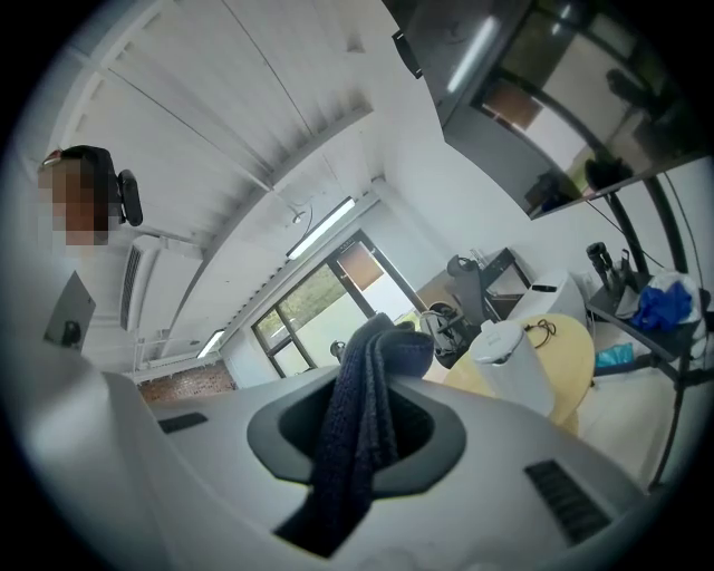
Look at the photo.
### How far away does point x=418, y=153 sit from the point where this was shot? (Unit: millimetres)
1380 millimetres

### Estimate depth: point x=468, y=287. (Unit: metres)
1.285 metres

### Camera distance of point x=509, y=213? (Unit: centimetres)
96.3 centimetres

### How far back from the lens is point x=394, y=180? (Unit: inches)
89.7 inches

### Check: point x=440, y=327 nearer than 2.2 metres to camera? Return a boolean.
true

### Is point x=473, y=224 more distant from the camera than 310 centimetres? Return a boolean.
false

